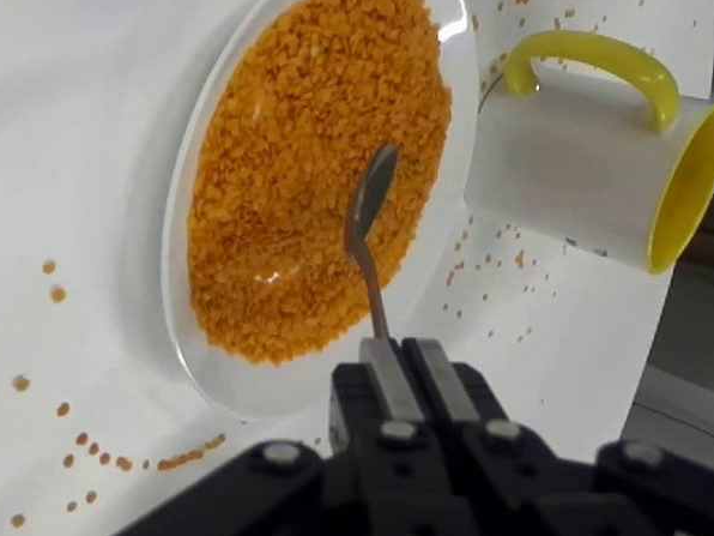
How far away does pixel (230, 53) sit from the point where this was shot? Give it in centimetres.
The camera is 24.1 cm from pixel (230, 53).

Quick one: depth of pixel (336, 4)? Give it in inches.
Maybe 11.1 in.

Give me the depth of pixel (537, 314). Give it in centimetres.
Somewhere near 59.0 cm.

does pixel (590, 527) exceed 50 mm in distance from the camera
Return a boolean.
true

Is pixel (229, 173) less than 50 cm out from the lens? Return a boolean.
true

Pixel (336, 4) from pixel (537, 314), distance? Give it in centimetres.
It's about 35.6 cm.

